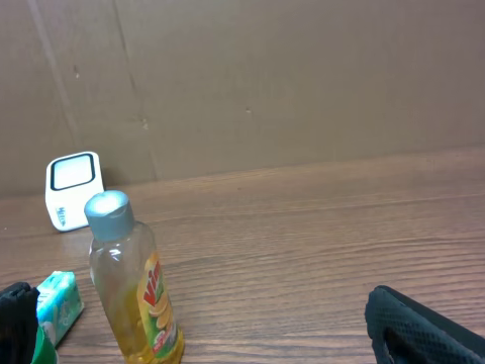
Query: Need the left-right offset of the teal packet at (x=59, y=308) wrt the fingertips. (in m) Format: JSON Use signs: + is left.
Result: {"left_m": 0.150}
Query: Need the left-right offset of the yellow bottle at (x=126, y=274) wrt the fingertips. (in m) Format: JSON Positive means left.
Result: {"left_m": 0.059}
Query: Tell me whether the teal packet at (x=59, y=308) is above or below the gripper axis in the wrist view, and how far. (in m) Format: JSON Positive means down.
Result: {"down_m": 0.176}
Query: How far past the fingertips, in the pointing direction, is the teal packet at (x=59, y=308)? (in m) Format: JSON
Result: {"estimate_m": 0.166}
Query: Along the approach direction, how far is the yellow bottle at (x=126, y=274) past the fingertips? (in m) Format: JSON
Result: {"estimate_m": 0.110}
